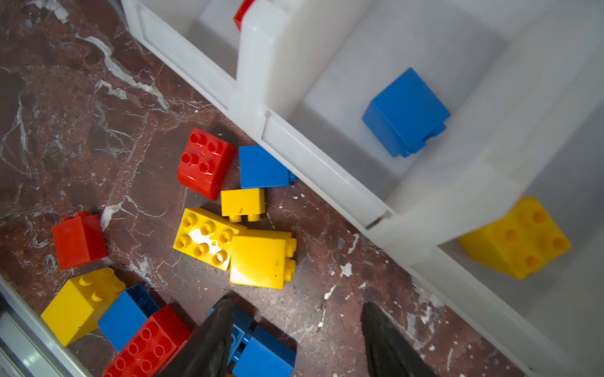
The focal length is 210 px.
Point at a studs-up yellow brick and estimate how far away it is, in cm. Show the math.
Pixel: (74, 312)
Edges: (63, 287), (100, 317)
Apparent size = √((100 − 63)² + (317 − 287)²) = 48 px
True size ≈ 3.6 cm
Depth = focal length × true size ÷ apparent size = 210 × 3.6 ÷ 48 = 15.8 cm
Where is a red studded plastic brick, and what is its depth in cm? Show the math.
Pixel: (206, 159)
Edges: (194, 190), (215, 137)
Apparent size = √((215 − 194)² + (190 − 137)²) = 57 px
True size ≈ 4.5 cm
Depth = focal length × true size ÷ apparent size = 210 × 4.5 ÷ 57 = 16.6 cm
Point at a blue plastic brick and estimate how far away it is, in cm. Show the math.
Pixel: (405, 115)
Edges: (384, 90), (426, 140)
Apparent size = √((426 − 384)² + (140 − 90)²) = 65 px
True size ≈ 4.0 cm
Depth = focal length × true size ÷ apparent size = 210 × 4.0 ÷ 65 = 12.9 cm
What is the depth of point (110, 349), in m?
0.197
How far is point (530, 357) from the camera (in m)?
0.119
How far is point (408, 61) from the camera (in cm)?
16.6
